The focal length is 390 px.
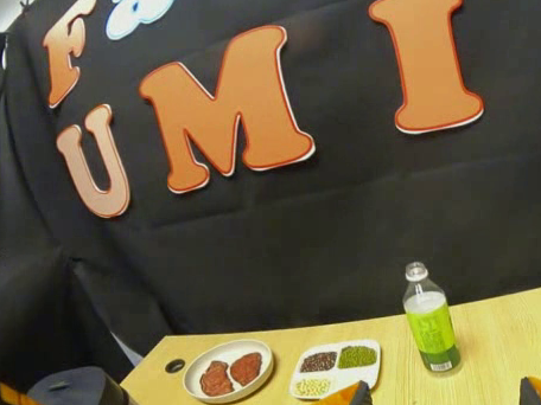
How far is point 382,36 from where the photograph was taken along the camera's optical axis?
0.623 metres

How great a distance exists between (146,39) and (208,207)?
457 millimetres

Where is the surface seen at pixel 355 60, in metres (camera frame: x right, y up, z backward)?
(0.136, 0.297, -0.653)

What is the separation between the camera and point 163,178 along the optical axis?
0.843m

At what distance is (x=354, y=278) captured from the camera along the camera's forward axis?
2.512ft

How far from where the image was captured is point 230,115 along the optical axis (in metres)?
0.754

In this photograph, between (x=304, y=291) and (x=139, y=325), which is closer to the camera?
(x=304, y=291)

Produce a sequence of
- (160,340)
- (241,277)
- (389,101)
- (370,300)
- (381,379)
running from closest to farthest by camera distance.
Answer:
(381,379) < (389,101) < (370,300) < (241,277) < (160,340)

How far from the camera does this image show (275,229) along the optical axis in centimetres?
80.0

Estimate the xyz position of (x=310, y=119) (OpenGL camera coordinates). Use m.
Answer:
(0.068, 0.178, -0.710)

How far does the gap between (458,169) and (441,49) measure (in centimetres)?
26.0

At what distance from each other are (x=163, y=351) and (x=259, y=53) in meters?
0.841

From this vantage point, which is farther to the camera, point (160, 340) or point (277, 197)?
point (160, 340)

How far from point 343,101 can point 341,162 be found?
0.132m

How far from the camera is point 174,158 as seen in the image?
812mm

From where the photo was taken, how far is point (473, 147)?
23.83 inches

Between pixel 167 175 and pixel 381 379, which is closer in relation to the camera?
pixel 381 379

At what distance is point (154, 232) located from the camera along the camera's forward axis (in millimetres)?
895

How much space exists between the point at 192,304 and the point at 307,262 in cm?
35.1

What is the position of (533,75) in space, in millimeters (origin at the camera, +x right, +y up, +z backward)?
(442, 276, -528)

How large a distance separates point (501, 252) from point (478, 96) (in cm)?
35.1

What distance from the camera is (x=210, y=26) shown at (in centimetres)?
72.3

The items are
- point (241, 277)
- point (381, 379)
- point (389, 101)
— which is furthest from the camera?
point (241, 277)
